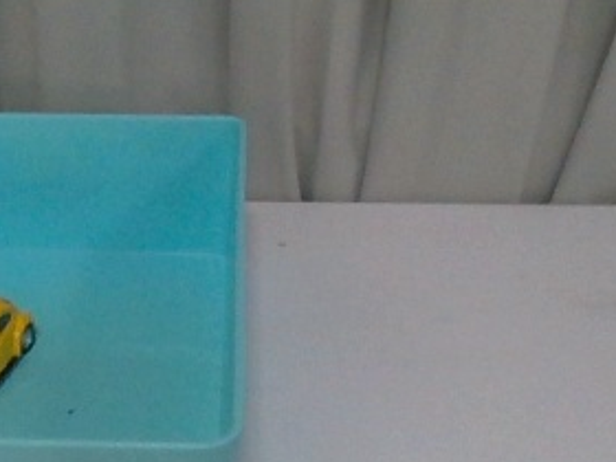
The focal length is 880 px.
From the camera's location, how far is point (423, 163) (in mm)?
655

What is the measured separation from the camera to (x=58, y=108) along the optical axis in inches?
24.21

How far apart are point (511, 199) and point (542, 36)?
0.123m

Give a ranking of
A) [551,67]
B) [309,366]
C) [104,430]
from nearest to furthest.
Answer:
[104,430] → [309,366] → [551,67]

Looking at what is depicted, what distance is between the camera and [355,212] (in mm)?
682

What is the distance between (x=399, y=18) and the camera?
60.3 centimetres

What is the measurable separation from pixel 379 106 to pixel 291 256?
0.412 ft

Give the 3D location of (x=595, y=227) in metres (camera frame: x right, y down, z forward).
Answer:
(0.221, -0.002, 0.711)

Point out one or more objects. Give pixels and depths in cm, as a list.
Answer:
- bench (537,392): 53.4 cm

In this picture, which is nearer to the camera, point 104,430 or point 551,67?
point 104,430

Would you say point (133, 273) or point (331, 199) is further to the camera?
point (331, 199)

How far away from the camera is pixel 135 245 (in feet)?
1.974

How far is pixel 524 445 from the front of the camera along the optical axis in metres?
0.489

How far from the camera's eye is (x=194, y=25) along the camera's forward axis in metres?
0.595

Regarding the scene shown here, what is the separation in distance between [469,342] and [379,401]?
0.319 ft

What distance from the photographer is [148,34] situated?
1.952 ft

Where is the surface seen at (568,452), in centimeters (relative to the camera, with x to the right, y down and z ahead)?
(14.0, 12.0, 48.7)
